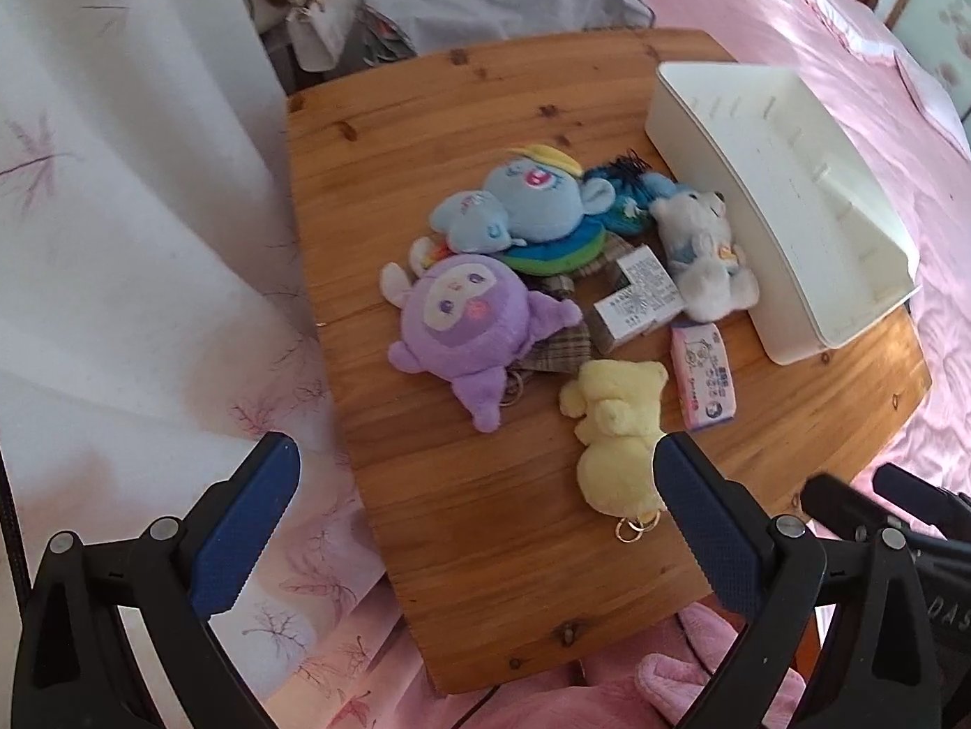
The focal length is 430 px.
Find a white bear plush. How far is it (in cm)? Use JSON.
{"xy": [705, 255], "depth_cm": 28.2}
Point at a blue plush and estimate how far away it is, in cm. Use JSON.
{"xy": [527, 196], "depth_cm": 30.1}
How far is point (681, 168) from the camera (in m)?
0.37
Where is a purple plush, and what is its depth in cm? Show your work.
Pixel: (464, 325)
Edges: (425, 371), (504, 265)
Apparent size = sqrt((504 - 425)^2 + (371 - 265)^2) = 132 px
Actual size ≈ 8.9 cm
Depth = focal length * actual size / apparent size = 430 * 8.9 / 132 = 29.0 cm
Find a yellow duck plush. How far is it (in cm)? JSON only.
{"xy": [618, 440], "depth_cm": 25.8}
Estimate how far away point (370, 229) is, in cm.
37.4
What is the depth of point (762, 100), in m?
0.41
